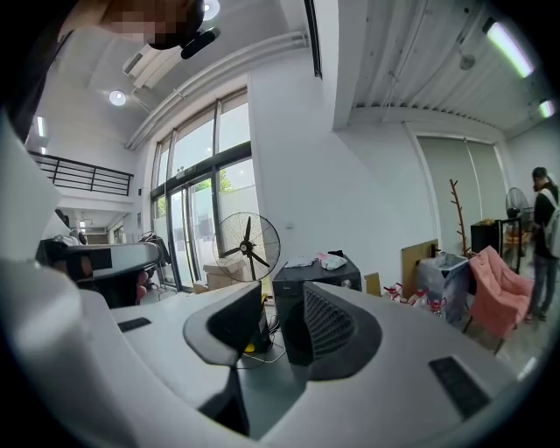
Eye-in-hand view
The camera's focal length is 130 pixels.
Along the viewing direction, how far away is the surface at [280, 147]? Give it in meters.

2.06 m

Tell me by how much the surface at [230, 262] is farther from the camera than the surface at [314, 259]. Give it in meters.

0.58 m

i need the depth for the surface at [305, 180]
Give it in meters.

1.96 m

The surface at [290, 132] is how far from the camera? Give it in meters.

2.01 m

What's the camera depth reading for the surface at [360, 280]? Give it in meters.

0.87 m

So how far away from us is the surface at [204, 174] in this picture? Give it in meters.

3.06 m

Please give distance of the surface at [204, 174] from the surface at [314, 259]. Give it in meters.

3.31 m

